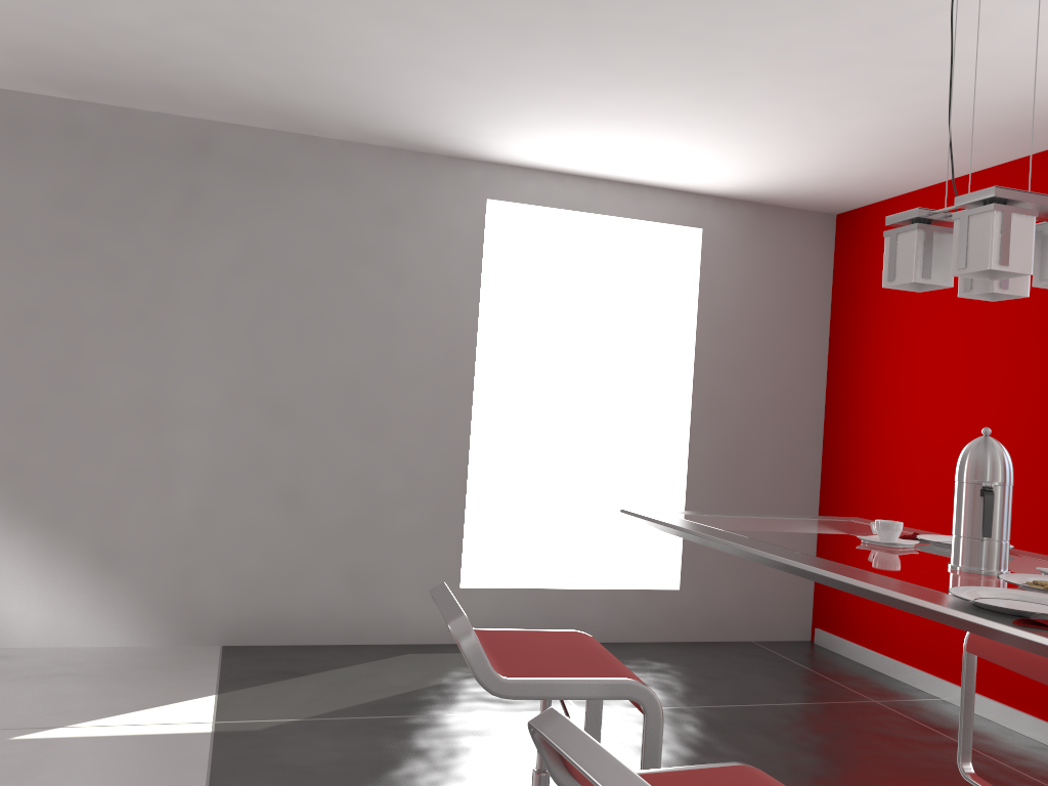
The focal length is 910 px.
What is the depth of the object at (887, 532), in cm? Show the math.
Edges: (870, 526), (903, 526)
True size: about 7.7 cm
Apparent size = 903 - 870 = 33 px
Distance from the camera = focal length * true size / apparent size = 910 * 7.7 / 33 = 212.3 cm
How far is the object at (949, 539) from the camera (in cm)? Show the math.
Edges: (916, 536), (1013, 547)
True size: about 23.7 cm
Apparent size = sqrt((1013 - 916)^2 + (547 - 536)^2) = 98 px
Distance from the camera = focal length * true size / apparent size = 910 * 23.7 / 98 = 220.1 cm
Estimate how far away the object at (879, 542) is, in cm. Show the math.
Edges: (855, 535), (919, 542)
True size: about 15.3 cm
Apparent size = sqrt((919 - 855)^2 + (542 - 535)^2) = 64 px
Distance from the camera = focal length * true size / apparent size = 910 * 15.3 / 64 = 217.5 cm
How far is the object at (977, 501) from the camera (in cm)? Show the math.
Edges: (987, 427), (979, 574)
True size: about 29.1 cm
Apparent size = sqrt((987 - 979)^2 + (574 - 427)^2) = 147 px
Distance from the camera = focal length * true size / apparent size = 910 * 29.1 / 147 = 180.1 cm
